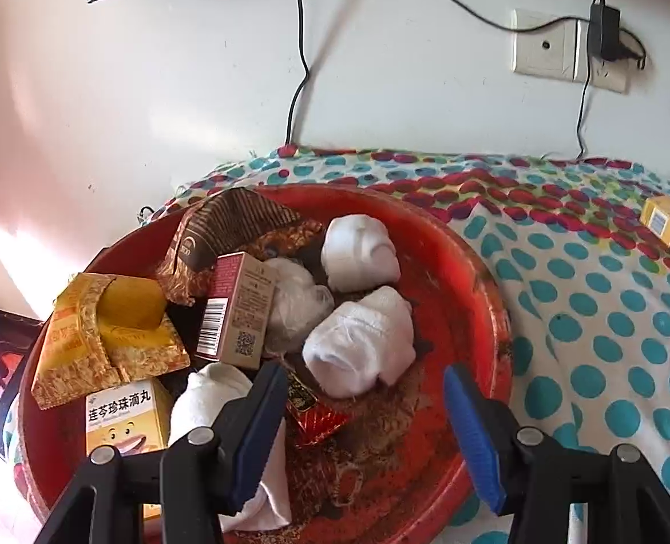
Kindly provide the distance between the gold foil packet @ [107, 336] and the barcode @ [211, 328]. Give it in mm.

65 millimeters

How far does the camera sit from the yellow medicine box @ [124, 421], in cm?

15.6 centimeters

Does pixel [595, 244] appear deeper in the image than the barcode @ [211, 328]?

Yep

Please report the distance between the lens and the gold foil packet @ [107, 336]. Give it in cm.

16.8 centimeters

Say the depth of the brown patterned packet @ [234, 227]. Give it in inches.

9.5 inches

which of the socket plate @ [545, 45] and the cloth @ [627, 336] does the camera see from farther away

The socket plate

